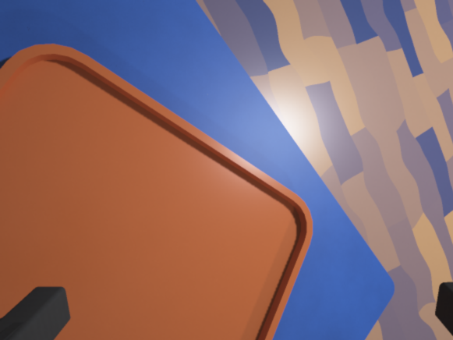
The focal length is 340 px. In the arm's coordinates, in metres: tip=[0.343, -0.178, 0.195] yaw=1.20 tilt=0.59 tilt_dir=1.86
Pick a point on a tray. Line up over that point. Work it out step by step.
Tray: at (137, 226)
Spot straight below the gripper: (143, 247)
Offset right in the picture ≈ -0.004 m
Offset up in the picture ≈ 0.016 m
Picture right, in the arm's axes = (cos(yaw), sin(yaw)) = (cos(1.20), sin(1.20)) = (0.362, 0.932)
Picture up, in the arm's axes = (-sin(yaw), cos(yaw)) = (-0.932, 0.362)
Move = offset right × picture right + offset up × picture up = -0.004 × (0.362, 0.932) + 0.016 × (-0.932, 0.362) = (-0.016, 0.002) m
Target = tip + move = (0.343, -0.178) + (-0.016, 0.002) = (0.327, -0.176) m
Distance to move = √((-0.016)² + 0.002²) = 0.016 m
Lined up before the move (within 0.02 m)? 0.016 < 0.02, so yes
